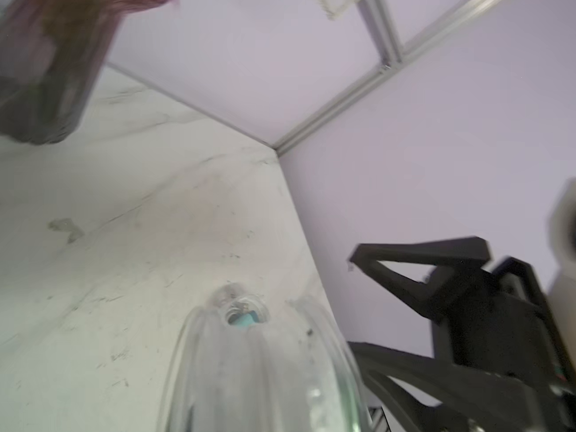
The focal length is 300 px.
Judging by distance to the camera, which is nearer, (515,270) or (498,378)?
(498,378)

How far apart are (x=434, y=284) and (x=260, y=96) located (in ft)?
1.970

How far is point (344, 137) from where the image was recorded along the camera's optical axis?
2.836 feet

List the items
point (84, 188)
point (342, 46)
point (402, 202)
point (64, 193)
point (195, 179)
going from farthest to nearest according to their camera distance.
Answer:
point (402, 202) > point (342, 46) > point (195, 179) > point (84, 188) > point (64, 193)

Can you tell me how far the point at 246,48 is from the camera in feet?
1.903

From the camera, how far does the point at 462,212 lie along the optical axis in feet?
2.303

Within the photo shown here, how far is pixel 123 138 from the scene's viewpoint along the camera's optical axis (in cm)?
43.8

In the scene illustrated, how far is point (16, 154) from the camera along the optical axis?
1.011 feet

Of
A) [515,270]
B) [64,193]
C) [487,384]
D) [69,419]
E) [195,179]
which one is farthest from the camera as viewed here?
[195,179]

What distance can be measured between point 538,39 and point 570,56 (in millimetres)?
69

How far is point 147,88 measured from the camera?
1.739ft

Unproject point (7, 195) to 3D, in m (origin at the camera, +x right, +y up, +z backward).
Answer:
(-0.278, 0.019, -0.287)

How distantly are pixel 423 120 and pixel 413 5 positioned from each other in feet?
0.769

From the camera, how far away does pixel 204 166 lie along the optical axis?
0.571 m

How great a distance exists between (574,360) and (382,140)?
0.711m

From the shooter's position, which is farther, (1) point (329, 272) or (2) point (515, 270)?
(1) point (329, 272)

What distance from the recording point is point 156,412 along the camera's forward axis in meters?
0.314

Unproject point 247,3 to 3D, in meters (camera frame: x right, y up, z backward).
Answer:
(-0.068, 0.331, -0.507)

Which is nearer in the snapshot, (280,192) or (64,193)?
(64,193)

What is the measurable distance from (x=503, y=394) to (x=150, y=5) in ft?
1.130

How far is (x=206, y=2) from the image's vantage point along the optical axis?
1.572 feet

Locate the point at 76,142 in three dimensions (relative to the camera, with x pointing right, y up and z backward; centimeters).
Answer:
(-26.9, 8.8, -37.3)

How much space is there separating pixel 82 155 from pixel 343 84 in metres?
0.618
